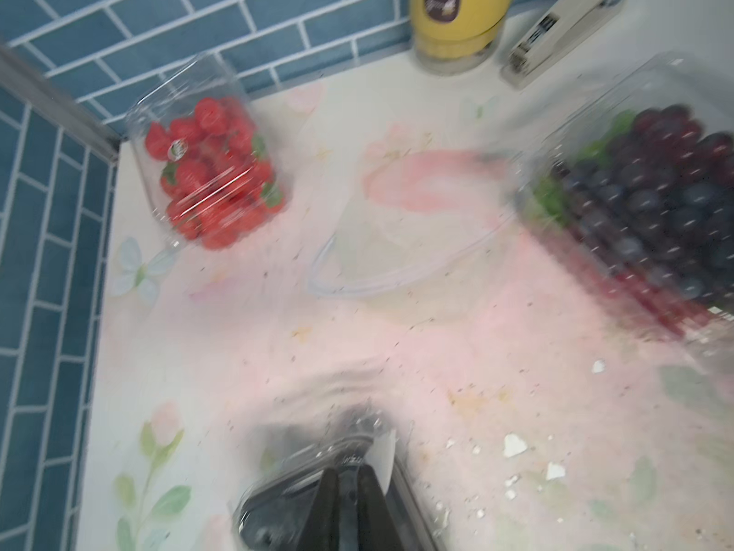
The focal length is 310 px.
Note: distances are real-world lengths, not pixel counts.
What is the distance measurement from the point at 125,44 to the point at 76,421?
464mm

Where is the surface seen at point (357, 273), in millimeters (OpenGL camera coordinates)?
(-13, 0, -347)

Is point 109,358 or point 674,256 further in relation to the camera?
point 109,358

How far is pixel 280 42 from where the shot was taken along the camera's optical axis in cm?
40.2

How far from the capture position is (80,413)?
15.72 inches

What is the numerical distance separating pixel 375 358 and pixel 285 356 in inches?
3.95

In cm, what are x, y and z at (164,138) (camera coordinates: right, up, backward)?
(-24.7, 15.5, -37.0)

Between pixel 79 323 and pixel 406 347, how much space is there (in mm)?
486

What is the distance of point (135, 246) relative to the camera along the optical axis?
1.355 ft

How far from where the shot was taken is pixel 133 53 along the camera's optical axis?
1.243ft

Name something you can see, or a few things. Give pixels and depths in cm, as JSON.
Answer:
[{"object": "small round label", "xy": [175, 150], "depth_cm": 35.9}]

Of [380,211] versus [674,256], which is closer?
[674,256]

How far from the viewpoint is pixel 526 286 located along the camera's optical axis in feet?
1.035

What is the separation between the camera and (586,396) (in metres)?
0.280

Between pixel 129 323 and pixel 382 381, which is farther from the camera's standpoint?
pixel 129 323

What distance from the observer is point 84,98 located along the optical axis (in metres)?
0.421

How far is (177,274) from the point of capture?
1.267 feet

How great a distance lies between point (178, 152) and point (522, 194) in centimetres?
38.7
